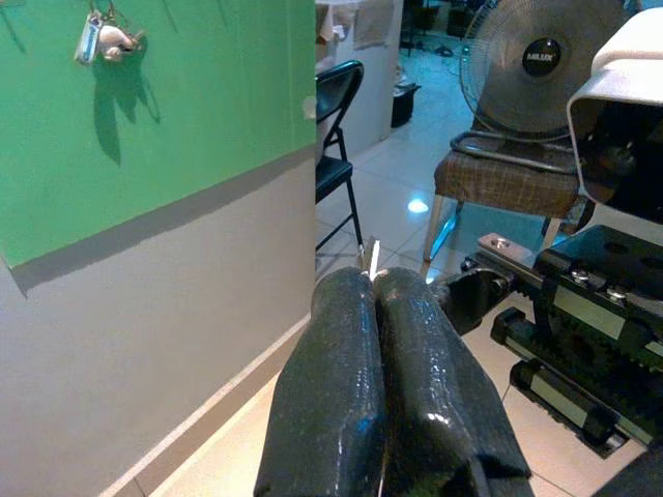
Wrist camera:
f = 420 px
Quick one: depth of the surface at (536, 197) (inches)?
Roughly 44.5 inches.
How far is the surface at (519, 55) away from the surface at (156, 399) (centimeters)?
Around 114.0 centimeters.
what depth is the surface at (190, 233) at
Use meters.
Depth: 0.719 meters.
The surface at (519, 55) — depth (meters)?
The camera is 1.043 meters from the surface at (519, 55).
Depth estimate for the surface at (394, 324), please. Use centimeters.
Roughly 7.3 centimeters from the viewpoint.
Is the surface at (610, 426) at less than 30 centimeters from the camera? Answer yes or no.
yes
